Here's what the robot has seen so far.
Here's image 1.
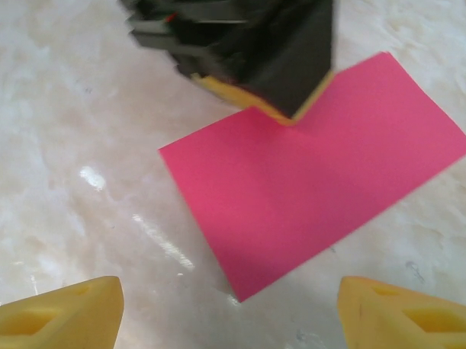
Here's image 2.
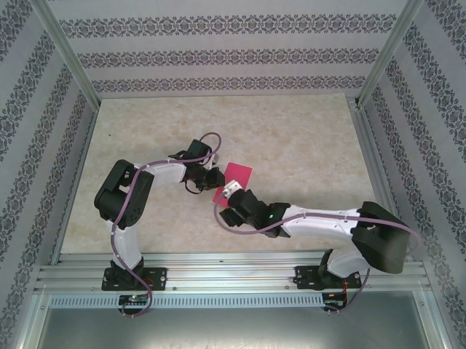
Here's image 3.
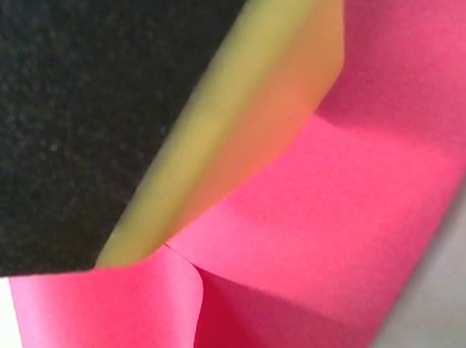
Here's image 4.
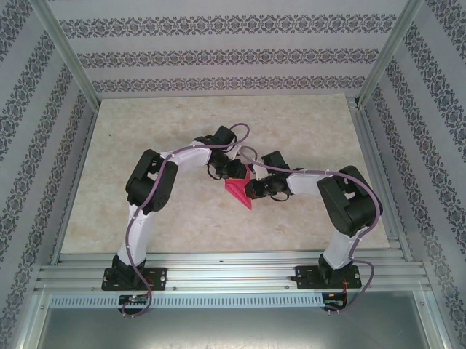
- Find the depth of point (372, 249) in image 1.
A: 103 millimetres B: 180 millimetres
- B
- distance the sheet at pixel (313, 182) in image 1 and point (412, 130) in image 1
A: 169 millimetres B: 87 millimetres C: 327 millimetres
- B
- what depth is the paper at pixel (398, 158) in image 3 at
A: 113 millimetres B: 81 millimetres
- B
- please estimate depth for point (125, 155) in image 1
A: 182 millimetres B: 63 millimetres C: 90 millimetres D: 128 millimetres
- A
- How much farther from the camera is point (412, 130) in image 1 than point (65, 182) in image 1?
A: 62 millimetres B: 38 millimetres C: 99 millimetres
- B
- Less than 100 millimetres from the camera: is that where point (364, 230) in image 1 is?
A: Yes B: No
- B
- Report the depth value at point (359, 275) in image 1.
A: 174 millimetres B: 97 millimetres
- A
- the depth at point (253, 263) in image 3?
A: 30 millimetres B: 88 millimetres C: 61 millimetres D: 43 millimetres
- B
